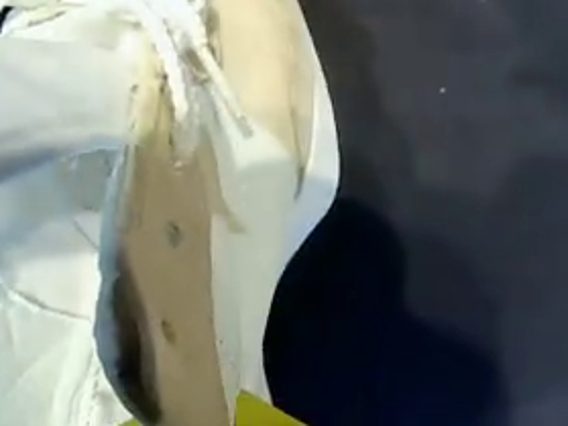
Is distance camera to the spot at pixel (497,147) smaller than 0.4m? True or false? true
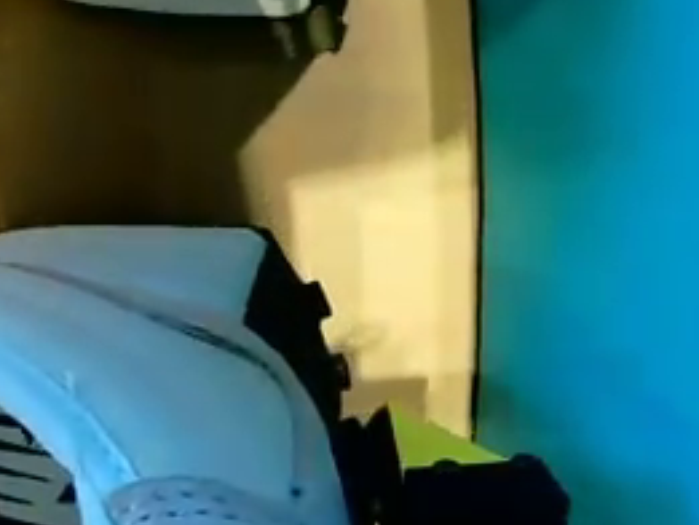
Is distance camera to the spot at pixel (148,204) smaller than 0.3m? True or false? true
